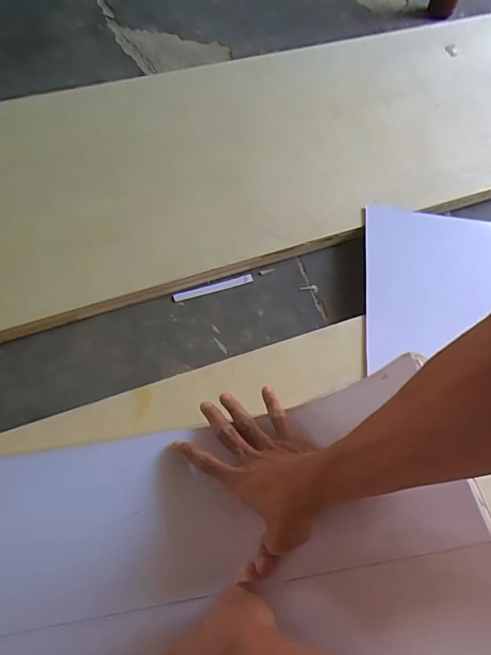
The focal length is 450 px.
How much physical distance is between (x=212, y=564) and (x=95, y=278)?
748 millimetres

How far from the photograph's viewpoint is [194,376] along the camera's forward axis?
2.494ft

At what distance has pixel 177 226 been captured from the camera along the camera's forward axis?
104.6 centimetres

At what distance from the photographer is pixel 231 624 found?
0.332m

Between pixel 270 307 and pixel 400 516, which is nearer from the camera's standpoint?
pixel 400 516

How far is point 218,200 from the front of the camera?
1054mm

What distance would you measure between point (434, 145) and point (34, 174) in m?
0.919

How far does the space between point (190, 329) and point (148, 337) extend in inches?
3.09

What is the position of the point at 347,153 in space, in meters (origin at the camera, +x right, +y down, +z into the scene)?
(0.251, -0.427, 1.116)

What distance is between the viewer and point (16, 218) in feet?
2.898

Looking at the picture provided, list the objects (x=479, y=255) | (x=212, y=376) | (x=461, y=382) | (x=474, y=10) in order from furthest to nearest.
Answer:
(x=474, y=10) → (x=479, y=255) → (x=212, y=376) → (x=461, y=382)

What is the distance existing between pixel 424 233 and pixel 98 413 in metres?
0.750

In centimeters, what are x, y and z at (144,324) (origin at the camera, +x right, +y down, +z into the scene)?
(-18.6, -0.5, 83.8)

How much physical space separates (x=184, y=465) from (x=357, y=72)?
1145 mm

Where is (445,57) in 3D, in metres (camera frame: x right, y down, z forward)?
(0.571, -0.769, 1.295)

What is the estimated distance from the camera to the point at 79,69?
1.128m

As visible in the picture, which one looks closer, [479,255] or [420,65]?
[479,255]

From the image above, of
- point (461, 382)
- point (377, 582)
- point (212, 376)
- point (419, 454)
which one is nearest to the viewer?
point (461, 382)

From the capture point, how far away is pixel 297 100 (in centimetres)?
114.5

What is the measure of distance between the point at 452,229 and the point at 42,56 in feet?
3.562

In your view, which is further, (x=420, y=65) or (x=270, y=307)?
(x=420, y=65)

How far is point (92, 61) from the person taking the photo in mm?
1143

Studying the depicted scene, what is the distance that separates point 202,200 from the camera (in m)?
1.051
